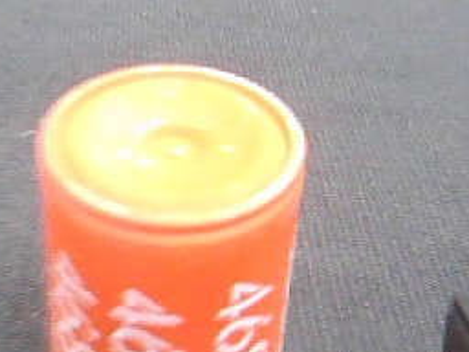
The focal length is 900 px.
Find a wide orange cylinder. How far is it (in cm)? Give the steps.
Position in the image: (169, 165)
Opposite edges: (48, 297), (286, 297)
Size in the image = 286 - 48 = 238 px
Actual size ≈ 4.1 cm
Distance from the camera = focal length × actual size / size in the image = 900 × 4.1 / 238 = 15.5 cm
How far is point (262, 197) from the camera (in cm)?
14.3
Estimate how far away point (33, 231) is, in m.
0.248
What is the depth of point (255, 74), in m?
0.322
